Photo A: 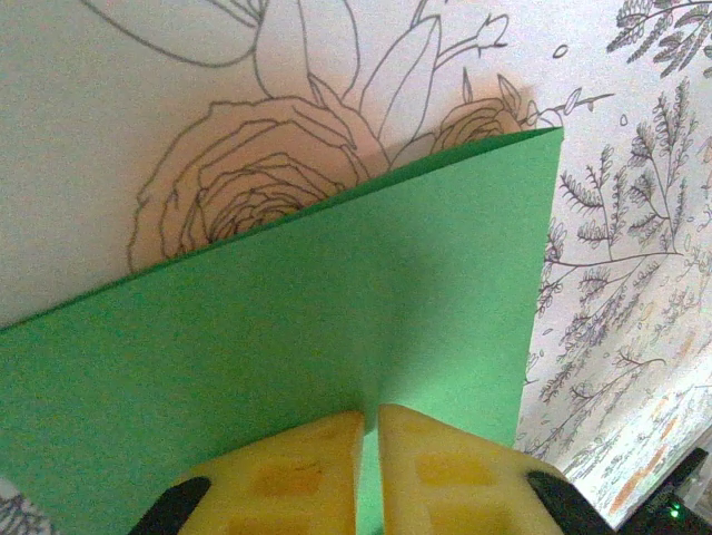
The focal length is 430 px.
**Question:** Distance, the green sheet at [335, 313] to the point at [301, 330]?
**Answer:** 0.006 m.

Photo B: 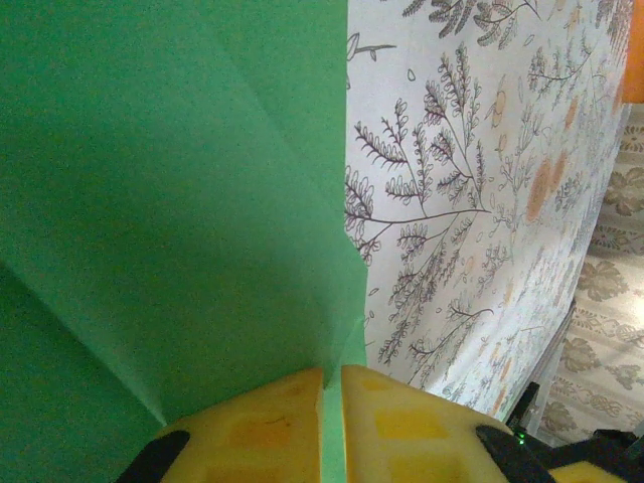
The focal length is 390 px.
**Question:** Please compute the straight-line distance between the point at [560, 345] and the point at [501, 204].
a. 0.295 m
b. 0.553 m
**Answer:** b

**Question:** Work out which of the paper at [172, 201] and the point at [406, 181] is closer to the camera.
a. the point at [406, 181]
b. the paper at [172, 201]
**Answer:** b

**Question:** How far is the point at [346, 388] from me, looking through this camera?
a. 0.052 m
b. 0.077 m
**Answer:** b

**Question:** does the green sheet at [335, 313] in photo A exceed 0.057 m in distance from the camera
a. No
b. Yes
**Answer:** b

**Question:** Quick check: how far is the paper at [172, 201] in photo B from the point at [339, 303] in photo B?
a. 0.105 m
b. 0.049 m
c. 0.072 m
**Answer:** b

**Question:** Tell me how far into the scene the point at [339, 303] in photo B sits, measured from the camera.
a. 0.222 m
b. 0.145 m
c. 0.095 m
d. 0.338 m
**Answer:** c

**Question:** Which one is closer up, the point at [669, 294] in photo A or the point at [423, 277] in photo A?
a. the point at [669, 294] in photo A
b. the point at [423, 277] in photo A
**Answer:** b

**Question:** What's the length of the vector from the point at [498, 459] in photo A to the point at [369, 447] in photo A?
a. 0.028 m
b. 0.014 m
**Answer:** a

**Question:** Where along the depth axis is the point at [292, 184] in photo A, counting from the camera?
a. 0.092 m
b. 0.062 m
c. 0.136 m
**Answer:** b

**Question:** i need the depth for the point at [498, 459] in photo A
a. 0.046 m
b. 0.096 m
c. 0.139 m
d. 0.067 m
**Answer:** d

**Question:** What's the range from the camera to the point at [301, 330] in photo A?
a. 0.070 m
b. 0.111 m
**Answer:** a

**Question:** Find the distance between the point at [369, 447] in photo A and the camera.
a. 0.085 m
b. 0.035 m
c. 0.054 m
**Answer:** a

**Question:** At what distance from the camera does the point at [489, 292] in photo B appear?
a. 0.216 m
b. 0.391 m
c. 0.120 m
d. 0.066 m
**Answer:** a

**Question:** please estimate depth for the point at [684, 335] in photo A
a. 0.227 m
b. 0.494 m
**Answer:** a

